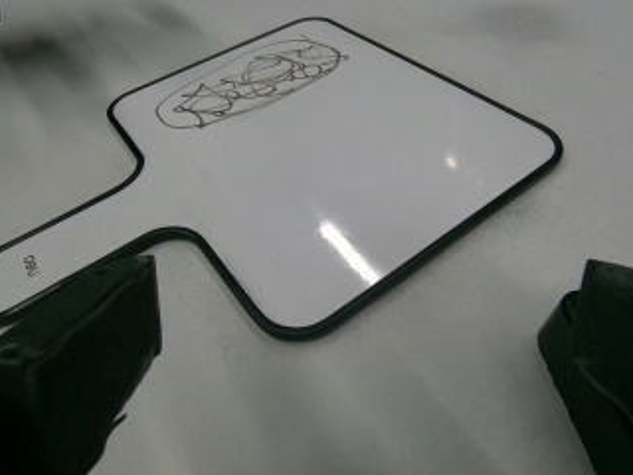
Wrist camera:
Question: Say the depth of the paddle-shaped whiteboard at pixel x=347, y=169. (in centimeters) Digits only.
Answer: 19.8

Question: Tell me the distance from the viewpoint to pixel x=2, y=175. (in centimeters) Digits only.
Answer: 23.2

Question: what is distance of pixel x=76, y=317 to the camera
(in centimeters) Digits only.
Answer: 6.3

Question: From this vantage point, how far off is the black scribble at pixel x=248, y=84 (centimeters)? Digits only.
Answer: 25.5

